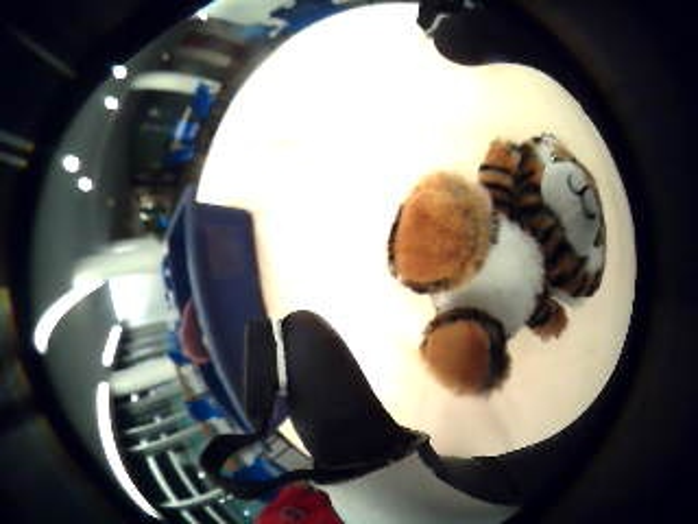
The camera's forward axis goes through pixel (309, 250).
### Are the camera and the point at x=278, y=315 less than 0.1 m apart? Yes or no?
No.

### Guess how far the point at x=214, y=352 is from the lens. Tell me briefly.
The point at x=214, y=352 sits about 0.165 m away.

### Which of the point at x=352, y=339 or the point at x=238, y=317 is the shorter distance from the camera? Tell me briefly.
The closer one is the point at x=352, y=339.

